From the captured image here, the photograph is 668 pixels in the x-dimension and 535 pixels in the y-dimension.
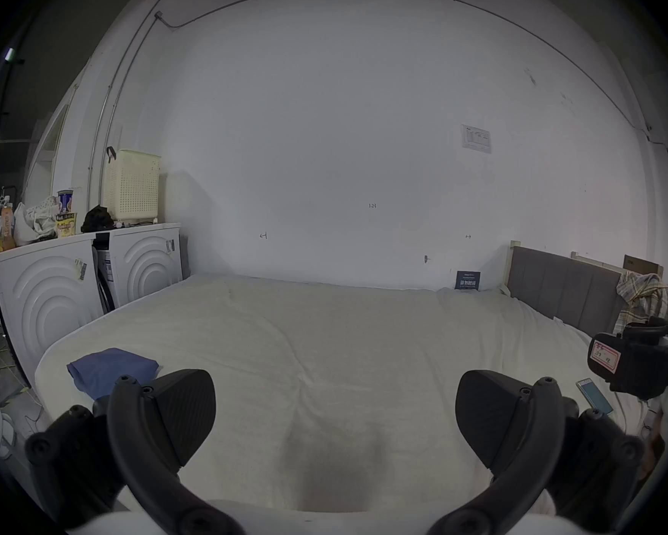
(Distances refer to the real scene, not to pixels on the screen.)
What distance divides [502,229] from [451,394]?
1.21 meters

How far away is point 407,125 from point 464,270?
0.95 meters

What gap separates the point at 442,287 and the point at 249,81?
6.244ft

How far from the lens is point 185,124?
1.16 m

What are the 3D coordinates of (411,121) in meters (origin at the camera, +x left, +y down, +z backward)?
(-0.462, -0.871, -1.050)

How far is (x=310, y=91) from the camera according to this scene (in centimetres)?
105.9

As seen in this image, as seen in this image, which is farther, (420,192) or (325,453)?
(420,192)

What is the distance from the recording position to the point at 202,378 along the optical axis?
7.0 cm

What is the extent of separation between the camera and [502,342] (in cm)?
55.9

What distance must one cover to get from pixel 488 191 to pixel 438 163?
0.38 metres

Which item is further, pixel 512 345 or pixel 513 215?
pixel 513 215

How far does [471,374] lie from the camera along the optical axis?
76 millimetres

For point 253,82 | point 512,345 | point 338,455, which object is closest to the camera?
point 338,455

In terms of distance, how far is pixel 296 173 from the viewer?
1186 millimetres

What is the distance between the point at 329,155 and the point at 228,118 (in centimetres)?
79.0

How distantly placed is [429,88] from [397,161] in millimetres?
601

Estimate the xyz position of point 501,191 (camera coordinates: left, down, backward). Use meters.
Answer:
(-1.076, -0.482, -1.065)

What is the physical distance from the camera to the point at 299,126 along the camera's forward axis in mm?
1120

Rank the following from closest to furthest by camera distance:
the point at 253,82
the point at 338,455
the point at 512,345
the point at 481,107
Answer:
1. the point at 338,455
2. the point at 512,345
3. the point at 481,107
4. the point at 253,82

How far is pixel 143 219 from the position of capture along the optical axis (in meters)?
1.07

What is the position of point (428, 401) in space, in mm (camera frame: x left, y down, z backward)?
(-207, 292, -386)

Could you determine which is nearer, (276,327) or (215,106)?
(276,327)

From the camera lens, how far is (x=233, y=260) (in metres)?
1.33
